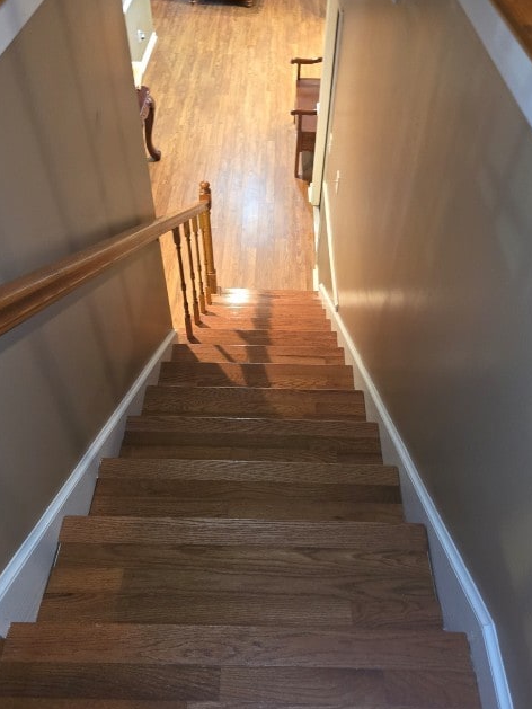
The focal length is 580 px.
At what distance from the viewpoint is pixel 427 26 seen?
1728 mm

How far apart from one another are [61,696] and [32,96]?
1366mm

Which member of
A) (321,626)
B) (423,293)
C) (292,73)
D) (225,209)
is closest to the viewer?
(321,626)

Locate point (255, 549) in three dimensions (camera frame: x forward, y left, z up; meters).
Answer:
(1.54, 0.03, -0.52)

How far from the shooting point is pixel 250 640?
4.13 ft

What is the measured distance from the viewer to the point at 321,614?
1.40 meters

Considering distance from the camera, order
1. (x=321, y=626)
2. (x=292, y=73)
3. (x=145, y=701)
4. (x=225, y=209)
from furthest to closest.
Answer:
(x=292, y=73) > (x=225, y=209) > (x=321, y=626) > (x=145, y=701)

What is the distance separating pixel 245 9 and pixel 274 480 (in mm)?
8874

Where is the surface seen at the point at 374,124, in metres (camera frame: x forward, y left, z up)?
(2.59, -0.49, 1.04)

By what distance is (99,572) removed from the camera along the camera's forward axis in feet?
4.95

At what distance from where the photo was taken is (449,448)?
59.9 inches

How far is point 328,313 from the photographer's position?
405 centimetres

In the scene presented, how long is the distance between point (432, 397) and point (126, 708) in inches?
42.2

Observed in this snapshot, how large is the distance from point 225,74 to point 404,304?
646 centimetres

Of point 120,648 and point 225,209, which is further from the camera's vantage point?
point 225,209

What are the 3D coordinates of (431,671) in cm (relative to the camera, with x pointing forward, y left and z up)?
(124, -35, -67)

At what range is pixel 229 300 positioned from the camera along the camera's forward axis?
14.1 ft

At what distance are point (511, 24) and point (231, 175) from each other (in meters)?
5.12

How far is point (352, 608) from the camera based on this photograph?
1.41m

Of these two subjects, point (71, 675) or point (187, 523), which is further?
point (187, 523)

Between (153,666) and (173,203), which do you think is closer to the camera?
(153,666)

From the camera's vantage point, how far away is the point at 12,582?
1350 millimetres

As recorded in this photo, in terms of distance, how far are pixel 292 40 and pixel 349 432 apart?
738 cm
